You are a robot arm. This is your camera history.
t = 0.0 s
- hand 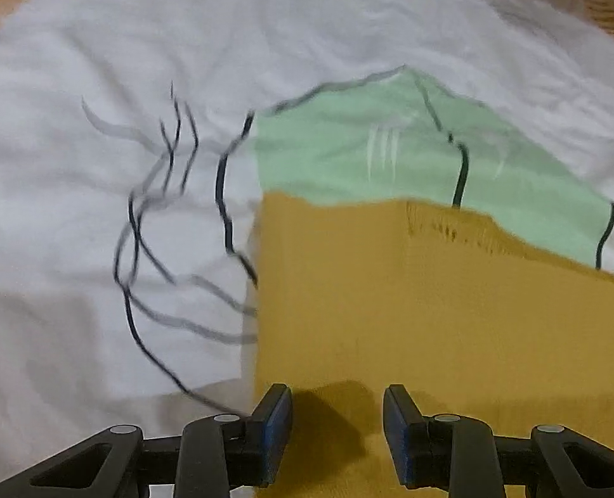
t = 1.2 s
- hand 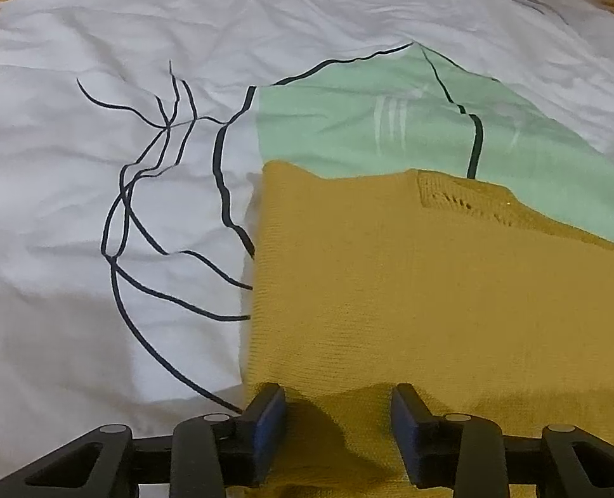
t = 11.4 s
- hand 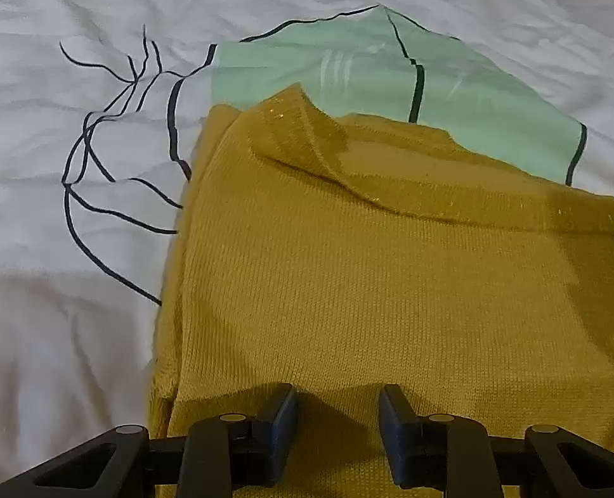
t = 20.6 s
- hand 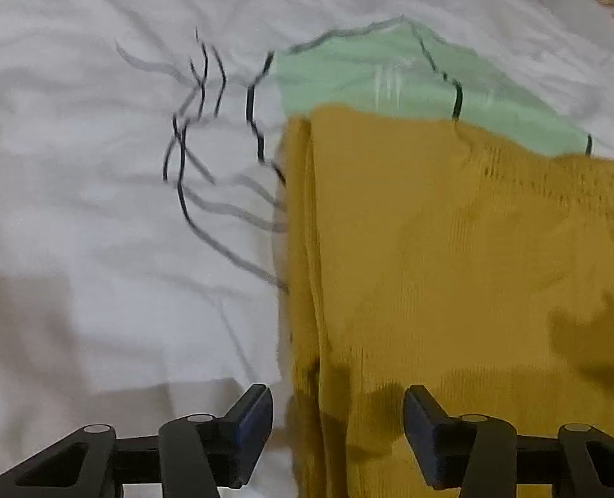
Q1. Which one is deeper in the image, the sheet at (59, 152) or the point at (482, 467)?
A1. the sheet at (59, 152)

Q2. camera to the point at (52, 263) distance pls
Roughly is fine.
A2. 184 millimeters

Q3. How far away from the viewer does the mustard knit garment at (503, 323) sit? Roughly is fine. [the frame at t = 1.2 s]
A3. 175 millimeters

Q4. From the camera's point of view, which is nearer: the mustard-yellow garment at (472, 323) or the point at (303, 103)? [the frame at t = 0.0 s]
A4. the mustard-yellow garment at (472, 323)

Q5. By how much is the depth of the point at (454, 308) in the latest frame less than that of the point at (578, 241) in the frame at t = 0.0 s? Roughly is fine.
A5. 62 millimeters

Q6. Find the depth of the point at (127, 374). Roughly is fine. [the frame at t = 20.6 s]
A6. 165 millimeters

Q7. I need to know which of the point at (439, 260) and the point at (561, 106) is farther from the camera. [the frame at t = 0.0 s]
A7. the point at (561, 106)

